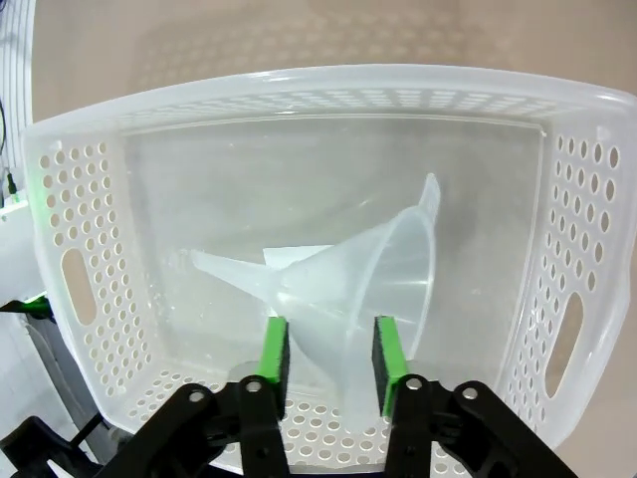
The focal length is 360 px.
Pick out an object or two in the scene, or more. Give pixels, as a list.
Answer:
- funnel (348,270)

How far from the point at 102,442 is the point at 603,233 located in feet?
9.611

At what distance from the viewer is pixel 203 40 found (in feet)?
0.587

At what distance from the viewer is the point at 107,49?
195mm

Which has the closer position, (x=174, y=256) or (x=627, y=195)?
(x=627, y=195)

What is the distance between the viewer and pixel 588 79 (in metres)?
0.135

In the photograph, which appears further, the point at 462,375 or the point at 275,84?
the point at 462,375

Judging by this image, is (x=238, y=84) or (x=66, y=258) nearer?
(x=238, y=84)

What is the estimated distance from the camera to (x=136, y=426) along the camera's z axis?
0.695ft

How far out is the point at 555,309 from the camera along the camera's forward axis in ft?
0.485

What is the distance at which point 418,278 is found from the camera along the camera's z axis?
192 millimetres

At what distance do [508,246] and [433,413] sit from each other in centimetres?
11.8

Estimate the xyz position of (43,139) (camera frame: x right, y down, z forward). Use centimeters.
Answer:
(-15.6, -5.8, 15.4)

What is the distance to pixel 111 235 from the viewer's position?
0.224 m

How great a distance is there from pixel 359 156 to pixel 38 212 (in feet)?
0.612

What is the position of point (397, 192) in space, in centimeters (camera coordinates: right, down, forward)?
(3.9, -2.7, 18.4)

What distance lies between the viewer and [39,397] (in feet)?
6.318

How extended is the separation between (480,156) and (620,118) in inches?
3.34
